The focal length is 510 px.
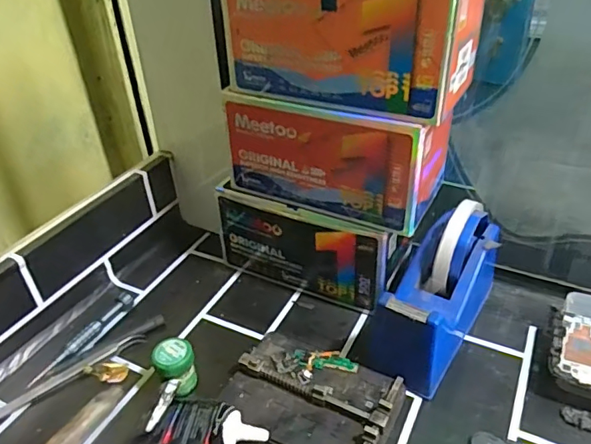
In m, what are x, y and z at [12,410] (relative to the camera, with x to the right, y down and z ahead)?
(-0.226, 0.150, 0.405)

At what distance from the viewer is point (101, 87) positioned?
0.95 meters

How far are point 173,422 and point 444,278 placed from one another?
243mm

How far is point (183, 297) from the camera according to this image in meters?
0.50

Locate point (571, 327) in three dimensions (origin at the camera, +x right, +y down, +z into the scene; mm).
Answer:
(226, 86, 416)

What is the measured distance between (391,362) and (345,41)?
24.4cm

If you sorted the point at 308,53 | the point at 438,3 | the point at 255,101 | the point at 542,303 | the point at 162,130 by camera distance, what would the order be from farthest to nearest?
the point at 162,130, the point at 542,303, the point at 255,101, the point at 308,53, the point at 438,3

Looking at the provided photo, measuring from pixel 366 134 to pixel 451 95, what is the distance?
0.07 meters

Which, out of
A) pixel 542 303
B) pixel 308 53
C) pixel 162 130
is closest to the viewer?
pixel 308 53

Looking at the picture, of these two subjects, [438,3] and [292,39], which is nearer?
[438,3]

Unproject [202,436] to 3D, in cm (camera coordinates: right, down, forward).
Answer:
(-6.8, 15.6, 36.9)

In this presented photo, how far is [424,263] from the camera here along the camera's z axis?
44.1cm

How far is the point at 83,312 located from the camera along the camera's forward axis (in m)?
0.50

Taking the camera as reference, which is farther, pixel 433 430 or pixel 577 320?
pixel 577 320

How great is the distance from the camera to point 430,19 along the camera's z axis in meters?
0.32

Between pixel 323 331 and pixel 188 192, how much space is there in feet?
0.79

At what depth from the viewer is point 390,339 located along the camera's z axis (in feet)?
1.29

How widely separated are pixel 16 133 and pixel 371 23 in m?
0.72

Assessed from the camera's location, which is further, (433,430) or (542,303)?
(542,303)

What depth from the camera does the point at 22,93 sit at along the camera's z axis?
0.83m

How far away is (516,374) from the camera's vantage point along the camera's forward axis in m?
0.42

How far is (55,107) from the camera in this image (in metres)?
0.89

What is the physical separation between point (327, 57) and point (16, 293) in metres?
0.32
